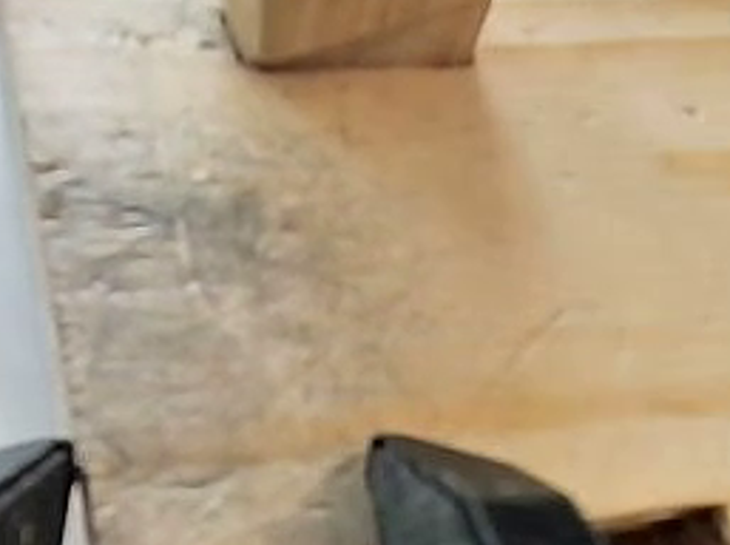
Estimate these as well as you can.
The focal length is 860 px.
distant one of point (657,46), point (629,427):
Point (657,46)
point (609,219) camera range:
14cm
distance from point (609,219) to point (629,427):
4cm
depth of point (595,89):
16cm
